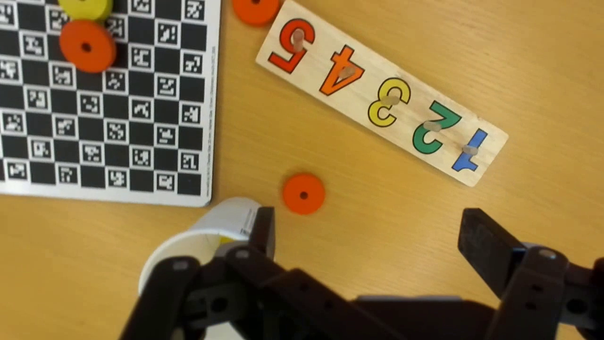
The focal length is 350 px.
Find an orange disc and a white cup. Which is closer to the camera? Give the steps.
Orange disc: at (304, 204), depth ≈ 30.5 cm
White cup: at (222, 217), depth ≈ 23.9 cm
Comparison: 23.9 < 30.5
Closer to the camera: white cup
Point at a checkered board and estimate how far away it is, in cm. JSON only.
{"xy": [141, 114], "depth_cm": 28.3}
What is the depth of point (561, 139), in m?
0.30
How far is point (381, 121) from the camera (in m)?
0.28
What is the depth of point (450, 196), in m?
0.31
